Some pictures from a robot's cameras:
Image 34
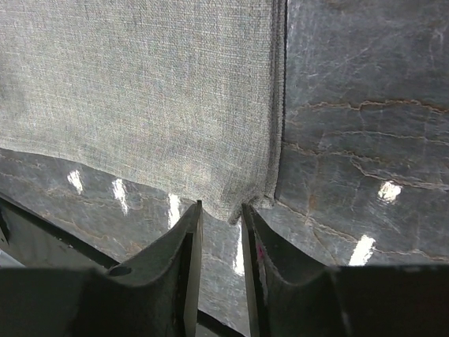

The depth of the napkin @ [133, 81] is 0.17 m.
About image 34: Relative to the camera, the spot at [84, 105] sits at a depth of 0.20 m.
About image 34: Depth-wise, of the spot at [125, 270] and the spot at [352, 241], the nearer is the spot at [125, 270].
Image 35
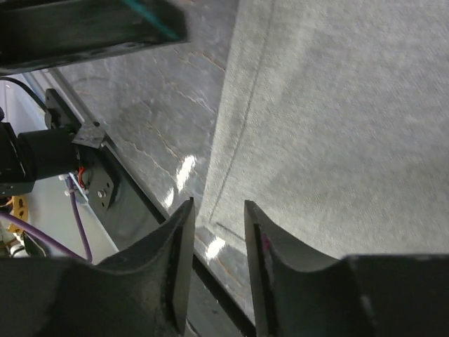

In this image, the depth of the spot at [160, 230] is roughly 0.10 m.
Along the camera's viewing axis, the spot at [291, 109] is 0.17 m out.
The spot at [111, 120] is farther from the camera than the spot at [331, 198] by 0.15 m.
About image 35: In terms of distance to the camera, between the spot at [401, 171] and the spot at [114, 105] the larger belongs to the spot at [114, 105].
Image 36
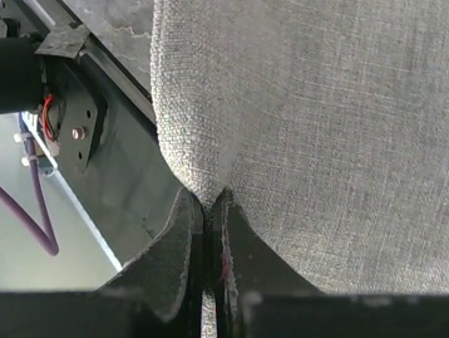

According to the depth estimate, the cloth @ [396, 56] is 0.16 m from the camera.
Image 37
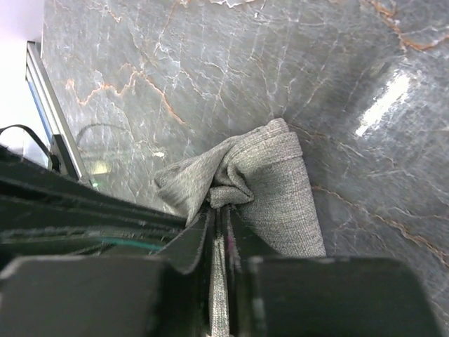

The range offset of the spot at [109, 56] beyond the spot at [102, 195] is 0.14 m.
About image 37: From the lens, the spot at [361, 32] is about 0.10 m away.
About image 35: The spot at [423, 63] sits 0.12 m from the camera.
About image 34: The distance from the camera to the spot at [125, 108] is 0.18 m.
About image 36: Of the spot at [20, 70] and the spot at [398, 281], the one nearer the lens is the spot at [398, 281].
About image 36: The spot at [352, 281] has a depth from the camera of 0.17 m.
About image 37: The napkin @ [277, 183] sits 0.12 m from the camera.
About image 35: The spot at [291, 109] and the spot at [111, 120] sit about 0.23 m from each other.
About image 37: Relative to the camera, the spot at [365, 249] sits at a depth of 0.11 m.
